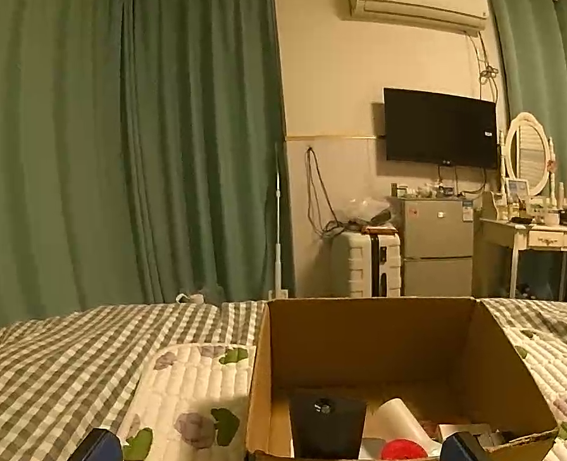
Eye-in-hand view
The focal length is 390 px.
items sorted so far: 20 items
The fridge at (435, 245) and the red ball at (404, 449): which one is nearer to the camera? -> The red ball.
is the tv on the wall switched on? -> no, its screen is dark.
How far back is pixel (425, 133) relative to the open cardboard box at (375, 346), as seen by the camera? Answer in m. Roughly is fine. -> 1.8 m.
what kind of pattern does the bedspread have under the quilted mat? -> it has a checked gingham-style pattern in dark and light squares.
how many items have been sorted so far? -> 20 items have been sorted so far.
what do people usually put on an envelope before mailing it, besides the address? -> a postage stamp
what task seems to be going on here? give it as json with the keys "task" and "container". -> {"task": "putting items into or taking them out of a box", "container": "cardboard box"}
